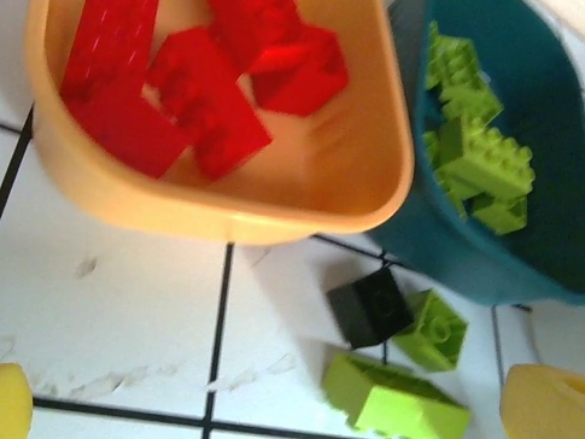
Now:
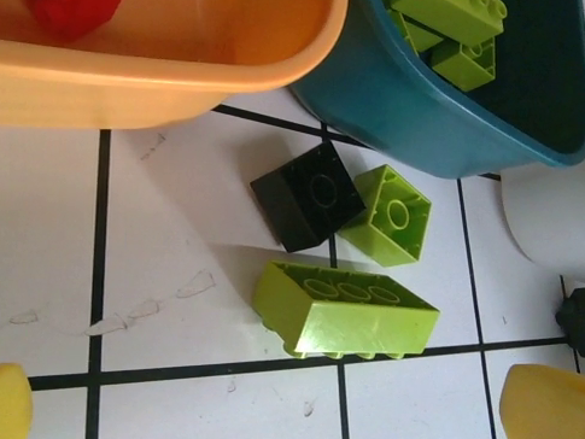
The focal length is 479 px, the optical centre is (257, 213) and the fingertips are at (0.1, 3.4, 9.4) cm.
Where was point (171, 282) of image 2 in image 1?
[265, 360]
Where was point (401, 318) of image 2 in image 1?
[440, 413]
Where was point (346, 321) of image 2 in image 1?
[398, 406]
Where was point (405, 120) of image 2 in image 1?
[449, 255]
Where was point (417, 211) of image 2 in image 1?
[455, 329]
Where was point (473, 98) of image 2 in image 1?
[505, 242]
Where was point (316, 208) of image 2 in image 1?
[377, 316]
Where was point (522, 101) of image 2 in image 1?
[548, 247]
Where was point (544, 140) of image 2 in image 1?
[563, 281]
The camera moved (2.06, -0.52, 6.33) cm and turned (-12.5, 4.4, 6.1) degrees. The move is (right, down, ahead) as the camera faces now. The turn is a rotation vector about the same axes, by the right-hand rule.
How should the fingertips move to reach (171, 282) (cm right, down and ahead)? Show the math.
Match in image 1: (265, 360)
Lens distortion: small
With the camera's turn undone = (265, 360) rotated by (12.5, -4.4, -6.1) degrees = (238, 252)
Shift in x = 238 - 171 = 67 px
Pixels from centre = 238 - 257 = -19 px
Depth = (focal length * move right - pixels from centre * move ahead) / shift = (479 * 2.06 - (-19) * 6.33) / 67 = (986.74 - (-120.27)) / 67 = 1107.01 / 67 = 16.5 cm
Right of the camera = (x - centre x) * depth / focal length = (171 - 257) * 16.5 / 479 = -3.0 cm
Down from the camera = (y - centre y) * depth / focal length = (282 - 213) * 16.5 / 479 = 2.4 cm
From the fingertips = (right, down, depth) - fingertips = (-3.0, 2.4, 16.5) - (0.1, 3.4, 9.4) = (-3.1, -1.0, 7.1) cm
Would the fingertips close on that exact spot? no
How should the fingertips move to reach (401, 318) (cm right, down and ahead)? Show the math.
Match in image 1: (440, 413)
Lens distortion: small
With the camera's turn undone = (440, 413) rotated by (12.5, -4.4, -6.1) degrees = (403, 279)
Shift in y = 279 - 318 = -39 px
Pixels from centre = 279 - 213 = 66 px
Depth = (focal length * move down - pixels from centre * move ahead) / shift = (479 * (-0.52) - 66 * 6.33) / (-39) = (-249.08 - 417.78) / (-39) = -666.86 / (-39) = 17.1 cm
Right of the camera = (x - centre x) * depth / focal length = (401 - 257) * 17.1 / 479 = 5.1 cm
Down from the camera = (y - centre y) * depth / focal length = (318 - 213) * 17.1 / 479 = 3.7 cm
From the fingertips = (right, down, depth) - fingertips = (5.1, 3.7, 17.1) - (0.1, 3.4, 9.4) = (5.0, 0.3, 7.7) cm
Would the fingertips close on that exact spot? no
